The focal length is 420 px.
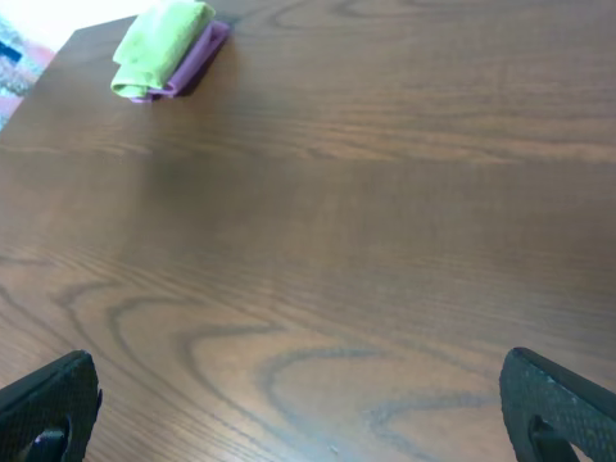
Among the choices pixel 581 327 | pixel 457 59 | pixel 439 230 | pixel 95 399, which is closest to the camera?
pixel 95 399

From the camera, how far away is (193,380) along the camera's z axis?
36.9cm

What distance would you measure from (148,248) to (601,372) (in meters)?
0.43

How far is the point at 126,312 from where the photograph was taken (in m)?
0.44

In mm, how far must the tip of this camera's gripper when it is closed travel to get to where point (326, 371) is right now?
244

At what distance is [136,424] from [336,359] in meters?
0.20

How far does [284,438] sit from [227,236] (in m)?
0.20

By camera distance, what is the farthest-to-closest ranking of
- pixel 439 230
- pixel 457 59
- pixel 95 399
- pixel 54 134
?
pixel 54 134, pixel 457 59, pixel 439 230, pixel 95 399

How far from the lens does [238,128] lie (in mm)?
514

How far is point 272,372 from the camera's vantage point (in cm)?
34.3

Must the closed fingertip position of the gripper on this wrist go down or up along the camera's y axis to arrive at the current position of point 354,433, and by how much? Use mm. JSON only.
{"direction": "down", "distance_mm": 109}

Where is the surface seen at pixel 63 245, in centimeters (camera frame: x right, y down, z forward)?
(-32.8, 2.0, 54.4)

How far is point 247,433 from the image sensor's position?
1.072 ft

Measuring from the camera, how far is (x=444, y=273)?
32.6 centimetres

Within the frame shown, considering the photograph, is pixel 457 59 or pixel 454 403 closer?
pixel 454 403

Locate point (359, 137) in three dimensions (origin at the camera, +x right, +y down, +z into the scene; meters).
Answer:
(0.053, -0.095, 0.427)

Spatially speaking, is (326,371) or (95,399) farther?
(326,371)

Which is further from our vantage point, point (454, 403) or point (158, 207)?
point (158, 207)

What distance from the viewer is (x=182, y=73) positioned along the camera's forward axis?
0.58 meters

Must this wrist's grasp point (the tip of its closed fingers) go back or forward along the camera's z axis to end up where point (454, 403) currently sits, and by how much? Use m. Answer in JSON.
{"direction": "forward", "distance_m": 0.187}

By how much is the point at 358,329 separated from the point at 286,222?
0.435 feet

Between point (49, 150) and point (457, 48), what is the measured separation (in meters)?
0.66

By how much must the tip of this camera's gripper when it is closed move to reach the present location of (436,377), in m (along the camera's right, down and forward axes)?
(0.093, 0.068, 0.198)

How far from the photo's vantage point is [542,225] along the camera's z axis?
0.32 meters

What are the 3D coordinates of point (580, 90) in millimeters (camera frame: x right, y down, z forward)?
(229, -118, 355)

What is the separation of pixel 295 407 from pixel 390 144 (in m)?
0.25

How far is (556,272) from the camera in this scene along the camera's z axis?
29.6 centimetres
